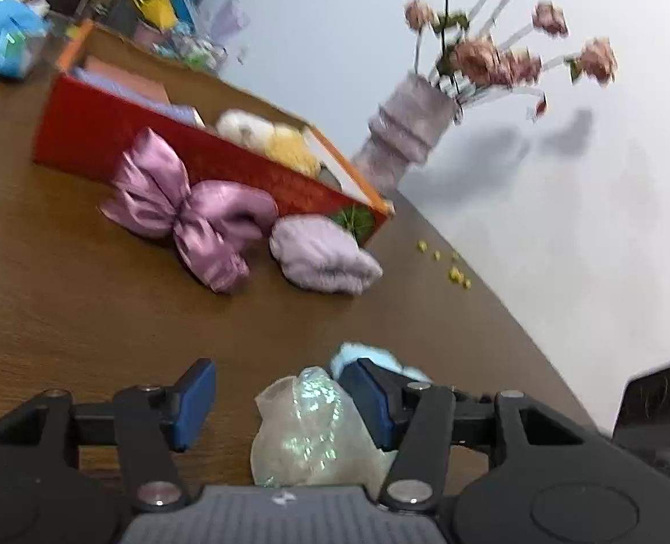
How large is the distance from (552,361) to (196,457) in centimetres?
73.1

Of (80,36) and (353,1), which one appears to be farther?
(353,1)

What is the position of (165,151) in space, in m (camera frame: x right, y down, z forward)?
(-0.106, -0.077, 0.249)

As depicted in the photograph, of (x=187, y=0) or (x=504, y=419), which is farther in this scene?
(x=187, y=0)

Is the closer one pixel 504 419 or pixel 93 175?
pixel 504 419

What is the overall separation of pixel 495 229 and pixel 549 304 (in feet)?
0.651

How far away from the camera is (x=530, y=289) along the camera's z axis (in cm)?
78.2

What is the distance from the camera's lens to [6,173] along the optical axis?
21.3 centimetres

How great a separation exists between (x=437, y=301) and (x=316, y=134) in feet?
0.893

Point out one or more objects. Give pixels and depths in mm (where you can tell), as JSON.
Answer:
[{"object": "plush", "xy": [351, 353]}, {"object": "pink satin bow", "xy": [191, 212], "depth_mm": 257}, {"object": "flower vase", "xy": [409, 132], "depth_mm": 755}, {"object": "folded lilac cloth", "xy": [323, 255], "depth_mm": 336}, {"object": "red box", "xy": [85, 126], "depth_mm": 242}]

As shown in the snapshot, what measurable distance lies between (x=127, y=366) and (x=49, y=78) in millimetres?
365

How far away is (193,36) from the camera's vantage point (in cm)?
186.8

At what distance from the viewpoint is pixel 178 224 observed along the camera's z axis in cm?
25.9

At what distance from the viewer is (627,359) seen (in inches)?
24.42

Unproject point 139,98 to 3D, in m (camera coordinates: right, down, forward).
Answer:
(-0.184, -0.168, 0.357)

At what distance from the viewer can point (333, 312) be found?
35.3 centimetres

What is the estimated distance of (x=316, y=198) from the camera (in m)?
0.372

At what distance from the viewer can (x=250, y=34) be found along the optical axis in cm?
182.5
